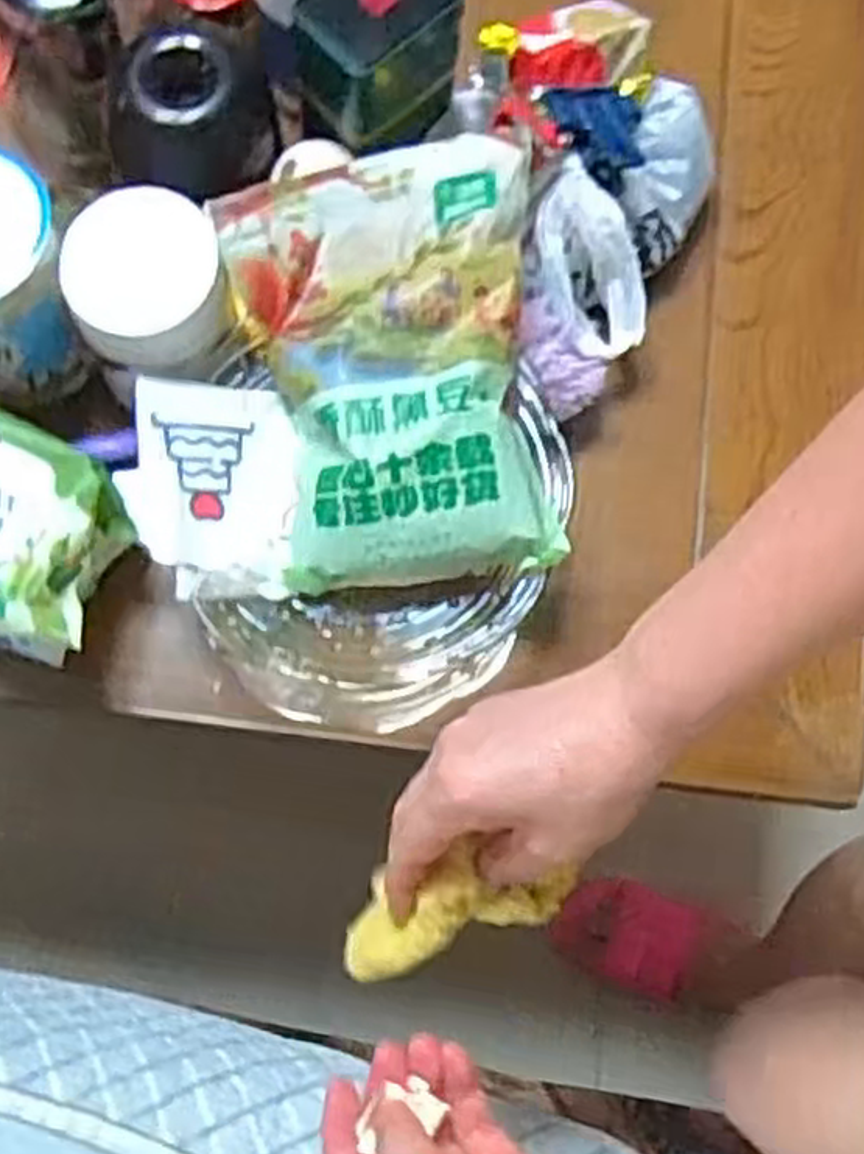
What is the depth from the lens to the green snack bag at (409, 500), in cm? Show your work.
Edges: (290, 519), (567, 519)
Actual size across the view ≈ 15.5 cm
Size in the image = 567 - 290 = 277 px
Focal length ≈ 1120 px
Depth = focal length * actual size / size in the image = 1120 * 15.5 / 277 = 62.7 cm
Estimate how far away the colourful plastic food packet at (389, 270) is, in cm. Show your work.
Edges: (221, 254), (531, 197)
Actual size across the view ≈ 17.8 cm
Size in the image = sqrt((531 - 221)^2 + (254 - 197)^2) = 315 px
Depth = focal length * actual size / size in the image = 1120 * 17.8 / 315 = 63.3 cm
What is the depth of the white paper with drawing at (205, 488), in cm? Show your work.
Edges: (207, 384), (207, 596)
Actual size across the view ≈ 12.3 cm
Size in the image = 596 - 384 = 212 px
Depth = focal length * actual size / size in the image = 1120 * 12.3 / 212 = 65.0 cm
